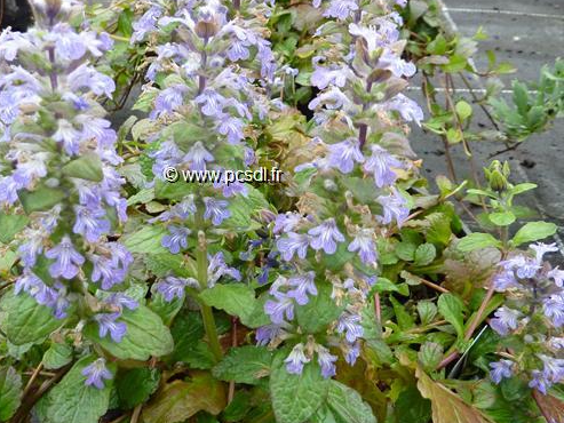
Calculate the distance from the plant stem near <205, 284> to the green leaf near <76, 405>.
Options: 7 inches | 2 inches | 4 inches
4 inches
